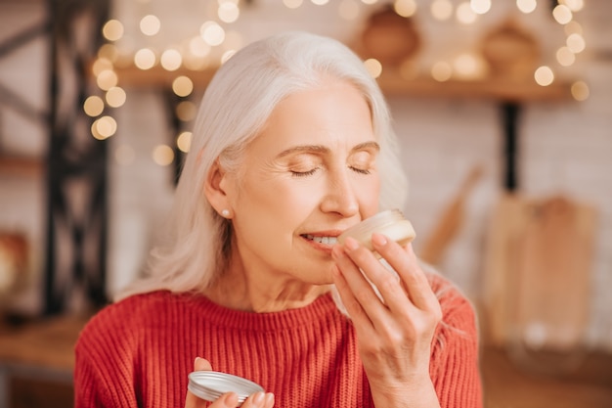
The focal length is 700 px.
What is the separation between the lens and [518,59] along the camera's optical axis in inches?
82.3

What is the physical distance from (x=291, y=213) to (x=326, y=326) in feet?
0.78

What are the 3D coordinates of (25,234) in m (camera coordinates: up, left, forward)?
(-0.12, 1.11, 2.78)

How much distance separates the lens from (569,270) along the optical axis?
2107mm

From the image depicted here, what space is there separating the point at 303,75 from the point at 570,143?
1501 millimetres

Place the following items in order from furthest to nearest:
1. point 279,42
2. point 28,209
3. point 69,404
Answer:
point 28,209 > point 69,404 > point 279,42

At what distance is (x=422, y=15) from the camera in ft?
7.50

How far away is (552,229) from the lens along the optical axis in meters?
2.12

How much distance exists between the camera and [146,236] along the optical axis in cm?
247

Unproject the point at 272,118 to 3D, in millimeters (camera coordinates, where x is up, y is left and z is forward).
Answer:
(122, 48, 1001)

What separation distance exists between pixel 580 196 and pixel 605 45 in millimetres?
481

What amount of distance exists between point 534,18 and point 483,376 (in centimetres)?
114

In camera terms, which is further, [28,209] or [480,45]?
[28,209]

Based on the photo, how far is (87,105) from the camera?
246 centimetres

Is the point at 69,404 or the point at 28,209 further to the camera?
the point at 28,209

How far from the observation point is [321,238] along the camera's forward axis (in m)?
0.98

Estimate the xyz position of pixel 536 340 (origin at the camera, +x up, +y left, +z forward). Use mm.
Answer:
(-411, -691, 2096)

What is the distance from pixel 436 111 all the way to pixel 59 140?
4.29ft

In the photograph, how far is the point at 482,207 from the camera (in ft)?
7.58

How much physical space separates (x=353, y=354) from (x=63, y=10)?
1.86m

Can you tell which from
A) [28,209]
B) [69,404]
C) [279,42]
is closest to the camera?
[279,42]

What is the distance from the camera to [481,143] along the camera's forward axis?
230 cm
